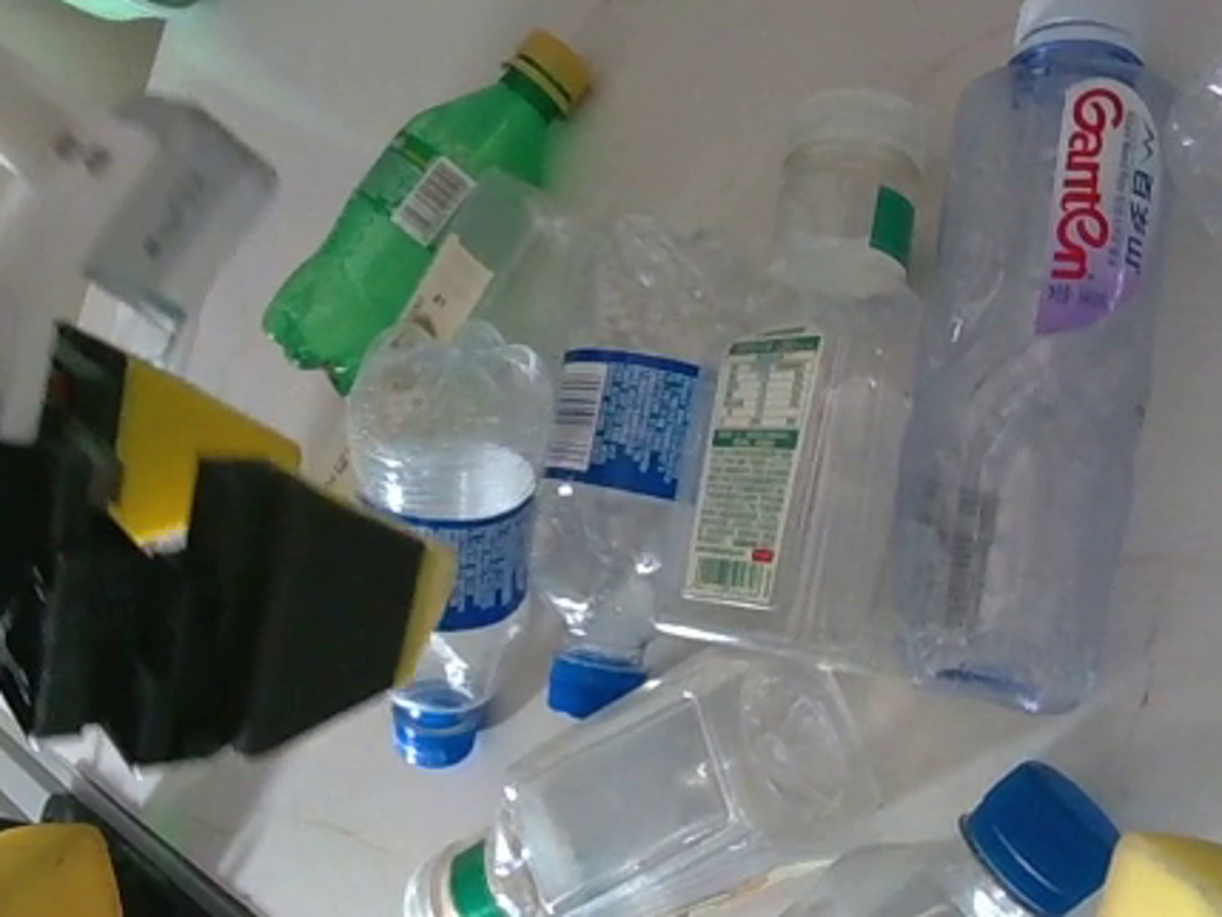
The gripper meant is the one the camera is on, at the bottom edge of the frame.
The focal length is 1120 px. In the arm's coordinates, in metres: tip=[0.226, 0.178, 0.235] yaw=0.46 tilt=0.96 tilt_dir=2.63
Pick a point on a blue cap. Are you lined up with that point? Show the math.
Blue cap: pixel (1038, 832)
Where the gripper would land if it went straight down: (1199, 836)
Error right in the image ~ -0.025 m
Error up in the image ~ 0.001 m
Image right, in the arm's axes = (cos(yaw), sin(yaw)) = (cos(0.46), sin(0.46)) = (0.896, 0.444)
Image up, in the arm's axes = (-sin(yaw), cos(yaw)) = (-0.444, 0.896)
Move = error right * image right + error up * image up = -0.025 * (0.896, 0.444) + 0.001 * (-0.444, 0.896) = (-0.023, -0.010) m
Goal = tip + move = (0.226, 0.178) + (-0.023, -0.010) = (0.203, 0.168) m
Length of the move = sqrt((-0.023)**2 + (-0.010)**2) = 0.025 m
Lined up (within 0.02 m)? 0.025 >= 0.02, so no
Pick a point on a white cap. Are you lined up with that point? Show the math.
White cap: pixel (1100, 12)
Where the gripper would land if it went straight down: (1199, 836)
Error right in the image ~ 0.011 m (measured parallel to the ground, though from here the point appears left of the landing spot)
Error up in the image ~ 0.199 m
Image right, in the arm's axes = (cos(yaw), sin(yaw)) = (cos(0.46), sin(0.46)) = (0.896, 0.444)
Image up, in the arm's axes = (-sin(yaw), cos(yaw)) = (-0.444, 0.896)
Move = error right * image right + error up * image up = 0.011 * (0.896, 0.444) + 0.199 * (-0.444, 0.896) = (-0.079, 0.183) m
Goal = tip + move = (0.226, 0.178) + (-0.079, 0.183) = (0.147, 0.361) m
Length of the move = sqrt((-0.079)**2 + 0.183**2) = 0.199 m
Lined up (within 0.02 m)? 0.199 >= 0.02, so no
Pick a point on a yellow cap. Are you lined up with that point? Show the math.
Yellow cap: pixel (545, 58)
Where the gripper would land if it went straight down: (1199, 836)
Error right in the image ~ -0.187 m
Error up in the image ~ 0.285 m
Image right, in the arm's axes = (cos(yaw), sin(yaw)) = (cos(0.46), sin(0.46)) = (0.896, 0.444)
Image up, in the arm's axes = (-sin(yaw), cos(yaw)) = (-0.444, 0.896)
Move = error right * image right + error up * image up = -0.187 * (0.896, 0.444) + 0.285 * (-0.444, 0.896) = (-0.294, 0.172) m
Goal = tip + move = (0.226, 0.178) + (-0.294, 0.172) = (-0.068, 0.350) m
Length of the move = sqrt((-0.294)**2 + 0.172**2) = 0.341 m
Lined up (within 0.02 m)? 0.341 >= 0.02, so no
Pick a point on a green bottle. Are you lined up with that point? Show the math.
Green bottle: pixel (354, 286)
Where the gripper would land if it went straight down: (1199, 836)
Error right in the image ~ -0.254 m
Error up in the image ~ 0.196 m
Image right, in the arm's axes = (cos(yaw), sin(yaw)) = (cos(0.46), sin(0.46)) = (0.896, 0.444)
Image up, in the arm's axes = (-sin(yaw), cos(yaw)) = (-0.444, 0.896)
Move = error right * image right + error up * image up = -0.254 * (0.896, 0.444) + 0.196 * (-0.444, 0.896) = (-0.315, 0.063) m
Goal = tip + move = (0.226, 0.178) + (-0.315, 0.063) = (-0.089, 0.241) m
Length of the move = sqrt((-0.315)**2 + 0.063**2) = 0.321 m
Lined up (within 0.02 m)? 0.321 >= 0.02, so no
